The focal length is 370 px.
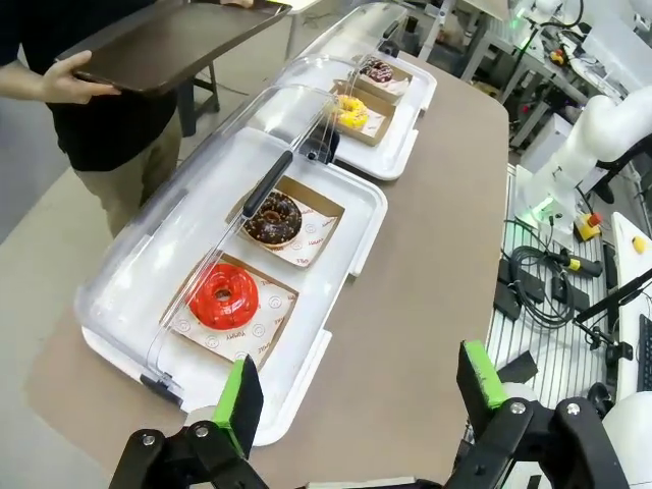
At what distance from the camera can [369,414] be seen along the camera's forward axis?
0.47 metres

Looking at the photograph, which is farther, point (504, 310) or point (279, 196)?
point (504, 310)

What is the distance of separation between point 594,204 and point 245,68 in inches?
110.87

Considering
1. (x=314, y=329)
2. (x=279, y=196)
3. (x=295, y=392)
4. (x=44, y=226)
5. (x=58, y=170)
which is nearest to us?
(x=295, y=392)

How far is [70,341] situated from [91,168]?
494 mm

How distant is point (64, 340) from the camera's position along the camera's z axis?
40.4cm

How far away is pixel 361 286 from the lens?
0.56 m

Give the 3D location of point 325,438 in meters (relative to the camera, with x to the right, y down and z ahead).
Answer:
(0.001, 0.246, 0.437)

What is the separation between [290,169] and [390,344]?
332mm

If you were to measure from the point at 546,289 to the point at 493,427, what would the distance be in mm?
923

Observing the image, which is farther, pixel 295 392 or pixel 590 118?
pixel 590 118

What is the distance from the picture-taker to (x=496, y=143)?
0.85 m

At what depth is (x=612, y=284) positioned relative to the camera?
1084mm

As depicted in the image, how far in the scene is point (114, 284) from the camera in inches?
12.43

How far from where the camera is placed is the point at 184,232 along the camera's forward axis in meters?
0.34

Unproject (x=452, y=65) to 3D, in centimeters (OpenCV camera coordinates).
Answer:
(91.9, -131.8, 231.2)

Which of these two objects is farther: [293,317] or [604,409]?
[604,409]

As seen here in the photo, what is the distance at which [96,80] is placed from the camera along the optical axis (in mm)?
404

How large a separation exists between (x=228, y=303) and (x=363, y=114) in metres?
0.47

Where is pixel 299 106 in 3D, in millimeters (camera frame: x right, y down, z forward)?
(-33, -186, 455)

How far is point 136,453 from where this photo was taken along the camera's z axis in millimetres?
82

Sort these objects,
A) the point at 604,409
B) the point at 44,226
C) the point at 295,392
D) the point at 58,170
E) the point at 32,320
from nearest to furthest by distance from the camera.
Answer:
the point at 295,392
the point at 604,409
the point at 32,320
the point at 44,226
the point at 58,170

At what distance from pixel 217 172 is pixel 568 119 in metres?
2.56
